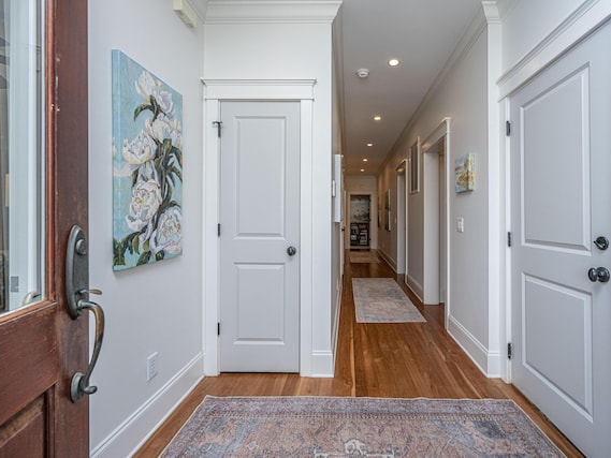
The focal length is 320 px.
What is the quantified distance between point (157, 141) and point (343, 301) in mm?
3170

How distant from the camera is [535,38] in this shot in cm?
175

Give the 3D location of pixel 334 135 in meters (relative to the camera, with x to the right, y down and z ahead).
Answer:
(0.26, -0.82, 2.76)

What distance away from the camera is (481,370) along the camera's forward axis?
2216 millimetres

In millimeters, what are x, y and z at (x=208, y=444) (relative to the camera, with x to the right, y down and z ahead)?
(-463, 1042, 1547)

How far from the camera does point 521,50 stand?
6.23 feet

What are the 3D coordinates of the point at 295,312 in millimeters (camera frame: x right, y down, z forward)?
(-64, 588, 2223)

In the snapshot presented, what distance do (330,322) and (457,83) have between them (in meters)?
2.38

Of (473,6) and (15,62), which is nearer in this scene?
(15,62)

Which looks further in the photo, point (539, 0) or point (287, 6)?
point (287, 6)

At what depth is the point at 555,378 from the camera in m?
1.62

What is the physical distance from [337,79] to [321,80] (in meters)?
1.08

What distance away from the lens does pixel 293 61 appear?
2.19 meters

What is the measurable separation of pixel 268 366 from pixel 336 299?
1185 millimetres

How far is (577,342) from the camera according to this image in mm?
1477

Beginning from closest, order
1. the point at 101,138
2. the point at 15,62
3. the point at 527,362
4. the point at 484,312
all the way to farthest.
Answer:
the point at 15,62
the point at 101,138
the point at 527,362
the point at 484,312

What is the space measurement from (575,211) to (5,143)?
6.77ft

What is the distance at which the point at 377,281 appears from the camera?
5.39 meters

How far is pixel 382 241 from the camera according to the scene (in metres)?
8.99

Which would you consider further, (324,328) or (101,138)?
(324,328)

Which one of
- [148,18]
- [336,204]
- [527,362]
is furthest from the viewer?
[336,204]

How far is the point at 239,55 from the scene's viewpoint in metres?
2.21

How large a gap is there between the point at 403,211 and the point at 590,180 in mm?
4784
